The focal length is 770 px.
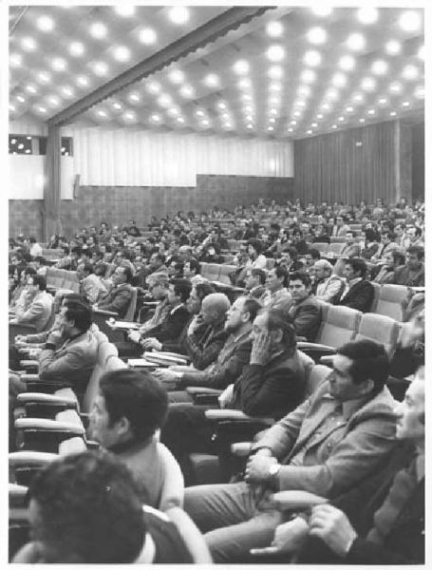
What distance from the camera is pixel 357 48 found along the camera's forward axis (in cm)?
1216

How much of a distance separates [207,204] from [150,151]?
286cm

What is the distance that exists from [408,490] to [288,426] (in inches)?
33.9

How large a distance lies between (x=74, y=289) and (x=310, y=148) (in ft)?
60.8

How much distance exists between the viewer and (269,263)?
1052 centimetres

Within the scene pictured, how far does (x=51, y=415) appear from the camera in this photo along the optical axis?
3.87 metres

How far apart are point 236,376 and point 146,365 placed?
2.57 feet

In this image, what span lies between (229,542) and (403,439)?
71 cm

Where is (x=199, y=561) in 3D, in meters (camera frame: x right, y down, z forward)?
(-0.04, 0.69, 1.92)

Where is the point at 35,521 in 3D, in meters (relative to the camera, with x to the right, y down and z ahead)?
(-0.41, 0.53, 1.73)

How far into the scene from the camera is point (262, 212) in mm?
23812

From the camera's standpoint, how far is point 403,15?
5.10m

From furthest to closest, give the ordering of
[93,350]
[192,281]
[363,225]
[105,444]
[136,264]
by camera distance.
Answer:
1. [363,225]
2. [136,264]
3. [192,281]
4. [93,350]
5. [105,444]

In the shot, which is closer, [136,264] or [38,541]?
[38,541]

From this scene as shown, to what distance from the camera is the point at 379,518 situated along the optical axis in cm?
235

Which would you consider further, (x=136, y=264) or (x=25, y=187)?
(x=25, y=187)

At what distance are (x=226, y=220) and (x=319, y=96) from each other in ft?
20.2

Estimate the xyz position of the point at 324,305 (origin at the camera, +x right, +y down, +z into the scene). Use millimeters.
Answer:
(813, 153, 5750)

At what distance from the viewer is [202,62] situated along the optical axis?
44.9ft

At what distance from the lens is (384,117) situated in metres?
22.2

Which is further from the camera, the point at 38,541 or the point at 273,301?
the point at 273,301

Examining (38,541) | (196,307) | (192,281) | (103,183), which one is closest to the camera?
(38,541)

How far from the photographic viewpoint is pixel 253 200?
88.2ft
